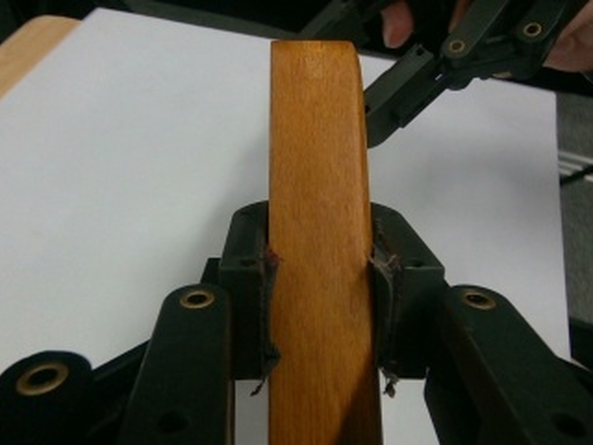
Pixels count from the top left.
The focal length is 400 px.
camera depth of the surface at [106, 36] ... 42.9 centimeters
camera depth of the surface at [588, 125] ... 128.4 centimeters
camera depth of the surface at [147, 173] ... 32.4 centimeters
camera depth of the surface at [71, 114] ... 35.9 centimeters
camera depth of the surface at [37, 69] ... 39.4 centimeters
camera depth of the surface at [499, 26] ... 14.2 centimeters
